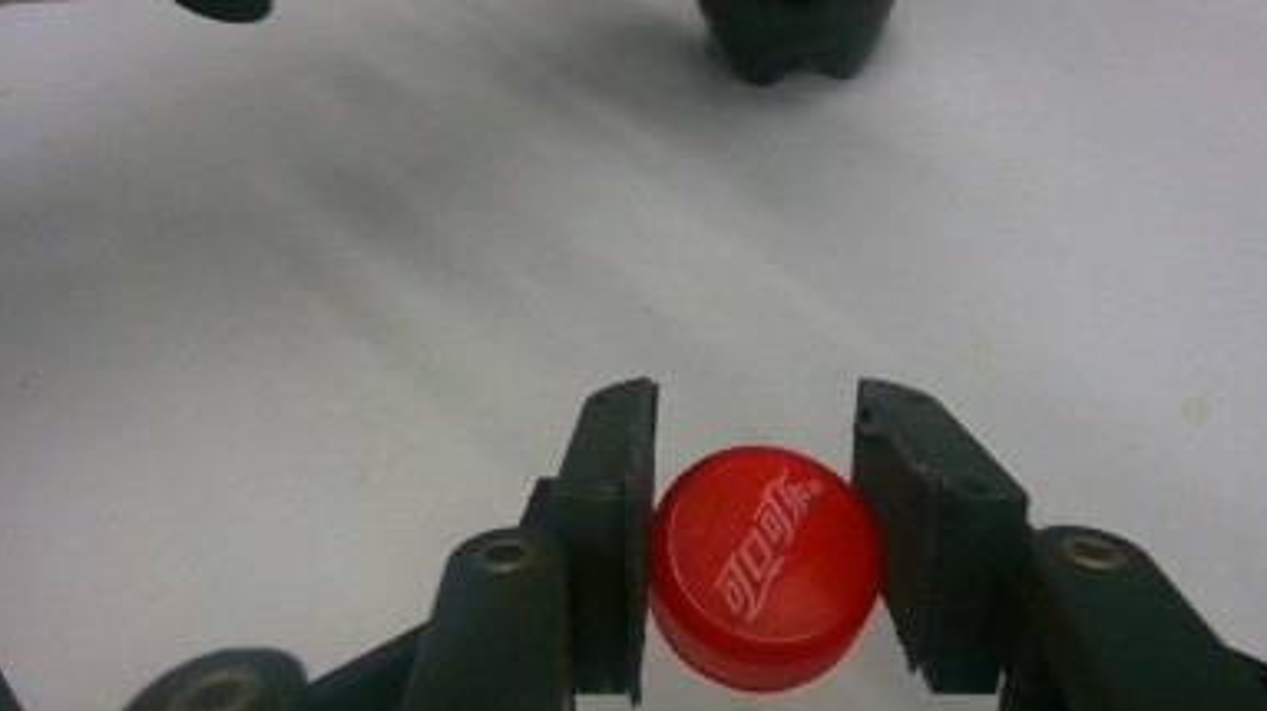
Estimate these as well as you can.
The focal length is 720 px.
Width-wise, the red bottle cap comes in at 0.027 m.
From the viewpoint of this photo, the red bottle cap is 0.083 m away.
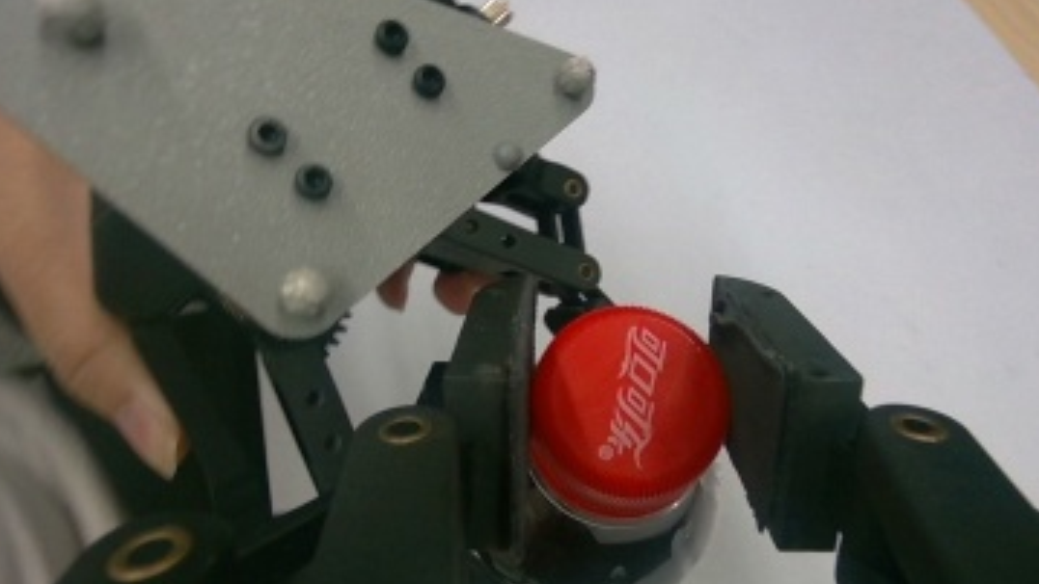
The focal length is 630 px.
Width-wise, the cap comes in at 0.027 m.
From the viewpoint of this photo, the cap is 0.086 m away.
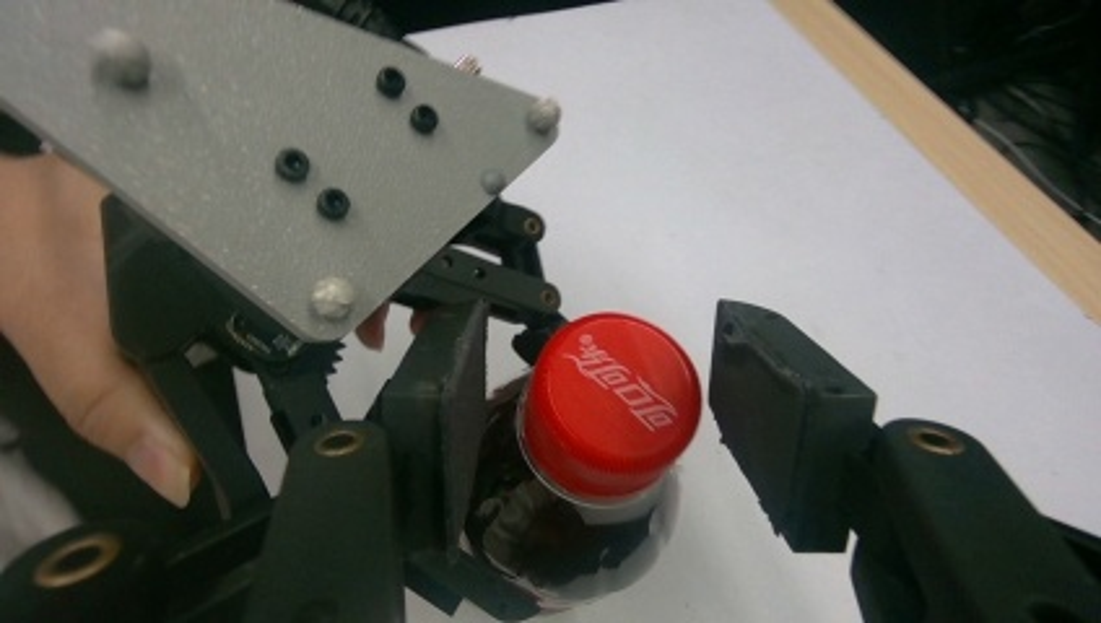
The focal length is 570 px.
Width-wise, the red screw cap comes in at 0.027 m.
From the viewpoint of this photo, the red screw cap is 0.084 m away.
